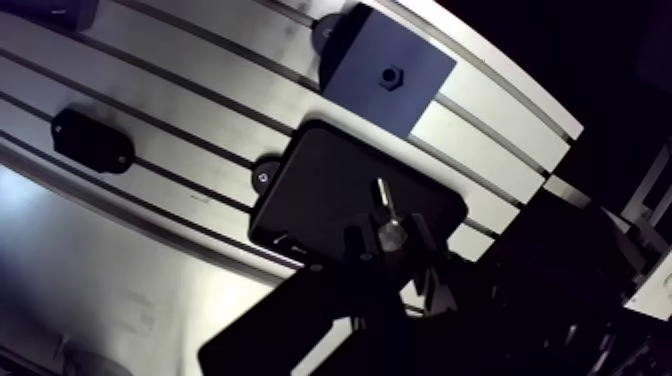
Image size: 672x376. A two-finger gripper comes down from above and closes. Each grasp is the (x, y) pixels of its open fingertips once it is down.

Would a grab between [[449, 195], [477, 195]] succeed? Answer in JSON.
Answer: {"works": false, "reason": "slips"}

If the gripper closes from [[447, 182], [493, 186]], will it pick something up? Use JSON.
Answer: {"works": false, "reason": "misses"}

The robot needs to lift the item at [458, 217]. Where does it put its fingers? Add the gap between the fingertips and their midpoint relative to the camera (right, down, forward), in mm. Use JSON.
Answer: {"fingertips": [[442, 213], [470, 212]], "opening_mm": 35, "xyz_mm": [150, 24, 407]}

